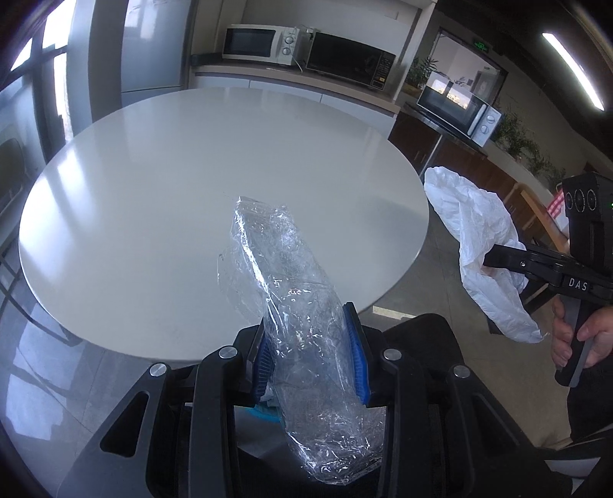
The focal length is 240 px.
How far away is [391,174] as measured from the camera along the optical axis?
1.201 feet

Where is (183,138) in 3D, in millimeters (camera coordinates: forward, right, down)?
(304, -200, -184)

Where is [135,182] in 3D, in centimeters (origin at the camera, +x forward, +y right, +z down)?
(21.7, -20.8, -8.5)

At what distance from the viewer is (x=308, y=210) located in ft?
0.811

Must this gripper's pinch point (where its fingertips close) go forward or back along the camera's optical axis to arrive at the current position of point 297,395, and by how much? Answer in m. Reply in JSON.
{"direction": "back", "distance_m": 0.039}

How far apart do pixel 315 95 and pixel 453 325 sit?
1350 mm

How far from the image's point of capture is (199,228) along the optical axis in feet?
0.641

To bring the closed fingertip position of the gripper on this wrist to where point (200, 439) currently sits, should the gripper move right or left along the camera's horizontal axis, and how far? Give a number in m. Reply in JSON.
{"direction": "left", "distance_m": 0.027}

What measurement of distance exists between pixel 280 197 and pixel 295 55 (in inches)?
45.89

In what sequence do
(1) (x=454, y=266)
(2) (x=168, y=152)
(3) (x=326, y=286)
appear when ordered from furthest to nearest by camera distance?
(1) (x=454, y=266) > (2) (x=168, y=152) > (3) (x=326, y=286)

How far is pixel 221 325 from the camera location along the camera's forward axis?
0.483 ft

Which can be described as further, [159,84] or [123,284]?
[159,84]

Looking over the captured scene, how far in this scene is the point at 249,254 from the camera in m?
0.124

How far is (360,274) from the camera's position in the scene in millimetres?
204

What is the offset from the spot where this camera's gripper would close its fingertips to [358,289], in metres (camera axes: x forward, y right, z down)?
(0.063, 0.042, -0.004)

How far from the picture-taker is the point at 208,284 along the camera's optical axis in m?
0.164

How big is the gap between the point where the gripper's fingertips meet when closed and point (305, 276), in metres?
0.025

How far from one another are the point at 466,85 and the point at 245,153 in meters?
1.725

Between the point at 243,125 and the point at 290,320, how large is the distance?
39.3 centimetres

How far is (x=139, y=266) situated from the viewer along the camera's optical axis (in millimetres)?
156

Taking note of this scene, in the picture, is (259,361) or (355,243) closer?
(259,361)

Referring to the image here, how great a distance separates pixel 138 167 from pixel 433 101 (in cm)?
129.4

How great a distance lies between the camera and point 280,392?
0.305ft

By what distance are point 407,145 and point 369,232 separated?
1.452 m

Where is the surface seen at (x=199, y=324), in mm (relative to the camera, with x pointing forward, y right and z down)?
(143, -74, 49)

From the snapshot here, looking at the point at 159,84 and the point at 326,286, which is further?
the point at 159,84

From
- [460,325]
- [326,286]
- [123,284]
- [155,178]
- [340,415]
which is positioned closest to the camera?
[340,415]
